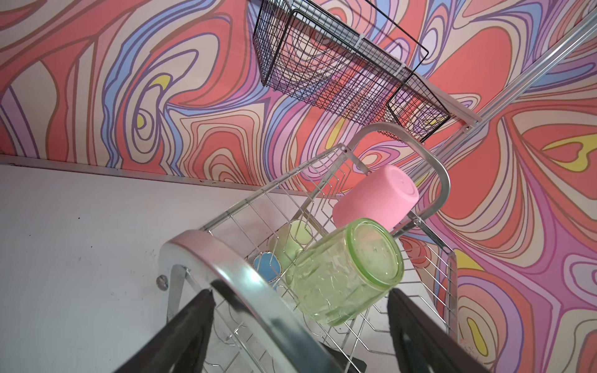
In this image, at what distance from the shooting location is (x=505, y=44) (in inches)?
21.50

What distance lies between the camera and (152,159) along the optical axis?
523mm

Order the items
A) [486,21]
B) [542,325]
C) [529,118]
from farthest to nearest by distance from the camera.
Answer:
[529,118] → [542,325] → [486,21]

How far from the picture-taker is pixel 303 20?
377 mm

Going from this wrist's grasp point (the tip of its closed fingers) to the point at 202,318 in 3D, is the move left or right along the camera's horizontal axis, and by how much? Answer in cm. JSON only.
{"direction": "left", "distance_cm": 3.8}

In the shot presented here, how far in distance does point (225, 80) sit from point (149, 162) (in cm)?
28.4

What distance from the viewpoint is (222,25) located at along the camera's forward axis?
0.38 m

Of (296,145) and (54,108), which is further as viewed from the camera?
(296,145)

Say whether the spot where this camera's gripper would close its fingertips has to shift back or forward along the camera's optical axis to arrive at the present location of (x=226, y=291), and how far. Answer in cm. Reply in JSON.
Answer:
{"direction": "forward", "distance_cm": 1.8}

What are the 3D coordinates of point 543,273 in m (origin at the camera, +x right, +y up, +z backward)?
(0.645, -0.224, -0.553)

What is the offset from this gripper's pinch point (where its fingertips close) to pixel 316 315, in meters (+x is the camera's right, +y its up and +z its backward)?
(0.017, -0.075, -0.118)

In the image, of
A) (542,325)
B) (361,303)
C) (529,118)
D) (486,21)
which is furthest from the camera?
(529,118)

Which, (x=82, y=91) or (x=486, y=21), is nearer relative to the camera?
(x=82, y=91)

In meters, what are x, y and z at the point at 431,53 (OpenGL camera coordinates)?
(0.327, 0.303, -0.522)

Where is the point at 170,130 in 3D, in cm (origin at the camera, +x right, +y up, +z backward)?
(-30.3, 11.6, -48.6)

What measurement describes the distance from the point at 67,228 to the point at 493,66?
3.528 feet

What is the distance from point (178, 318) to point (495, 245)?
87.1 cm

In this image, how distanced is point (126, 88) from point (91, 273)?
1.061 feet

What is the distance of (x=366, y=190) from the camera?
0.904 feet

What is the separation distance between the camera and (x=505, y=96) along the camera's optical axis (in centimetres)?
65.3

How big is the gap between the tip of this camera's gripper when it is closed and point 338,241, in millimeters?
105

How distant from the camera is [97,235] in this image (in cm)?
40.4

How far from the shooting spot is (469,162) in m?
0.73

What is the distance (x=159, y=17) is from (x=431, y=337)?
1.621 feet

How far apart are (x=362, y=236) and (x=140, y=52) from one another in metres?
0.47

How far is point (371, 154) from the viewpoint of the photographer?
74.9cm

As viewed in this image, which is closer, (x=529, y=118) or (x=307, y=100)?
(x=307, y=100)
